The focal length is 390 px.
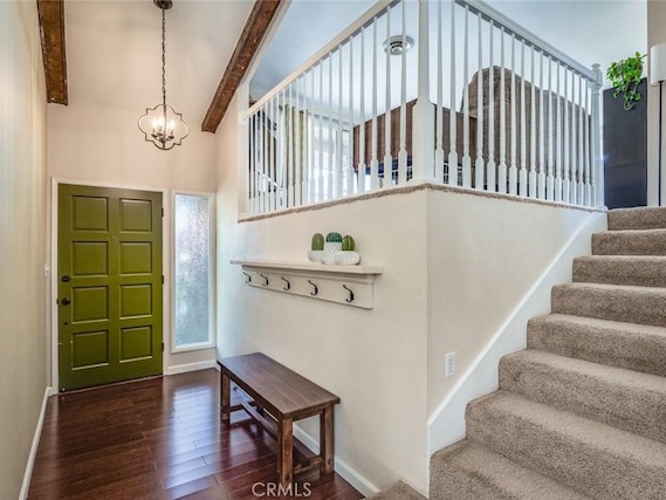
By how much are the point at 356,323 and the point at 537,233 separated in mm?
1221

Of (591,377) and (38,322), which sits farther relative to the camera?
(38,322)

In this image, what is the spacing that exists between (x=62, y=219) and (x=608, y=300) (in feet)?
14.6

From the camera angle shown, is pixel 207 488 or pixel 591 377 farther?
pixel 207 488

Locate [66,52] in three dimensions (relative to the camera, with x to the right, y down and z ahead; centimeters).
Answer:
(-228, -169, 336)

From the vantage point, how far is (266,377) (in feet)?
8.88

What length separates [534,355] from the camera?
2.10m

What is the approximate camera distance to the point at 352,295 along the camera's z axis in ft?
7.16

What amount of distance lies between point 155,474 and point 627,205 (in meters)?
5.09

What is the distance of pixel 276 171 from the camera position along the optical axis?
3.37 m

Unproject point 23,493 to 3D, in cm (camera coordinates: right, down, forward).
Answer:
(-166, 131, 211)

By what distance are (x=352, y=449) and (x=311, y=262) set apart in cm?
110

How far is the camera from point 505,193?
6.85 feet

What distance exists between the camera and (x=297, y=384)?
2553mm

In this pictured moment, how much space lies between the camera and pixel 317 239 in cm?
243

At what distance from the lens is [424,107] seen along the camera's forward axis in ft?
5.85

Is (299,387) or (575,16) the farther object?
(575,16)

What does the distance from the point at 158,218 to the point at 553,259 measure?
3.76 m

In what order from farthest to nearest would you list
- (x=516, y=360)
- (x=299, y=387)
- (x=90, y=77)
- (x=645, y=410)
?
(x=90, y=77)
(x=299, y=387)
(x=516, y=360)
(x=645, y=410)

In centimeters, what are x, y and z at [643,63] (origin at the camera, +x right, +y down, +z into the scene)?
(304, -182, 375)

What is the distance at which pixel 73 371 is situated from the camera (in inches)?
149

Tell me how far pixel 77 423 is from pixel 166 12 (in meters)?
3.40

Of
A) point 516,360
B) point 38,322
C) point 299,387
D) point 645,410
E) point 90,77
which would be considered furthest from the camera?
point 90,77
